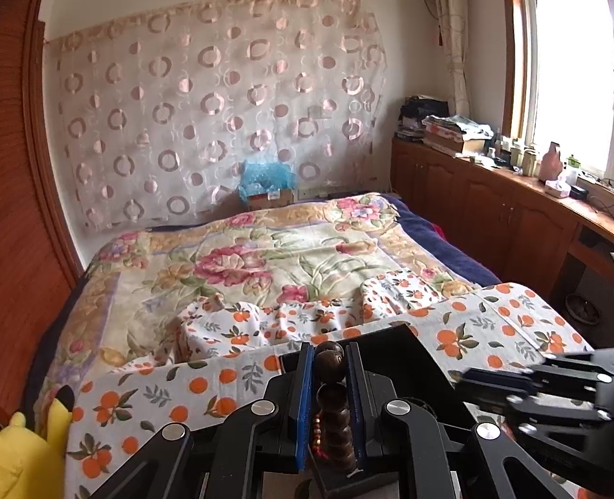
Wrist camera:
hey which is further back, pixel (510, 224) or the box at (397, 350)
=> pixel (510, 224)
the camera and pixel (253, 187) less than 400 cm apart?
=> yes
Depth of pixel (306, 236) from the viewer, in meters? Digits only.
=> 1.178
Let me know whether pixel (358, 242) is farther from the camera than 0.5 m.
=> yes
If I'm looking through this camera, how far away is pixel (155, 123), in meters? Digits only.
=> 1.567
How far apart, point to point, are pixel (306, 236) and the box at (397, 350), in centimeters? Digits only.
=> 92.9
